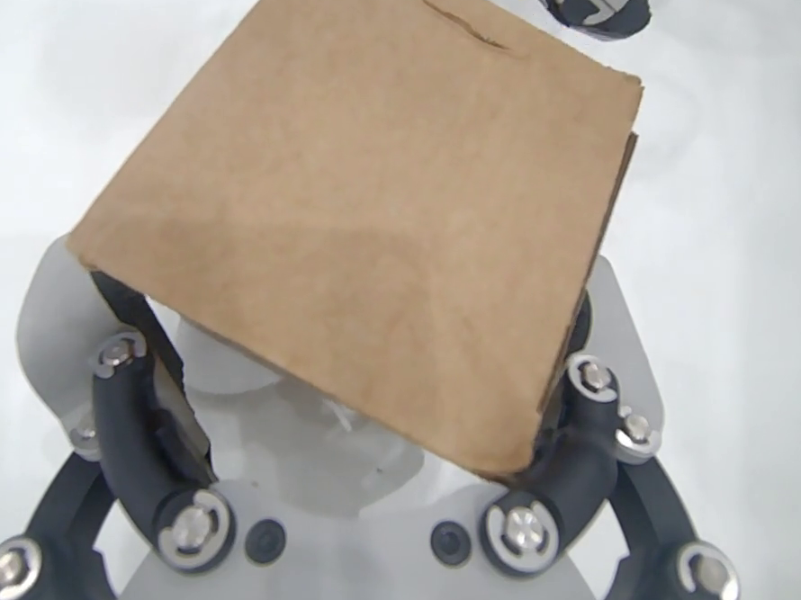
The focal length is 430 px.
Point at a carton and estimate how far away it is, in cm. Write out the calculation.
Pixel: (371, 206)
Opposite edges: (193, 78), (584, 290)
Apparent size = sqrt((584 - 193)^2 + (290 - 78)^2) = 445 px
Real size: about 9.5 cm
Depth = focal length * real size / apparent size = 430 * 9.5 / 445 = 9.2 cm
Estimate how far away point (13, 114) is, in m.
0.145
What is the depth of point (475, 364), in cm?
7.9
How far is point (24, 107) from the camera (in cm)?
14.6
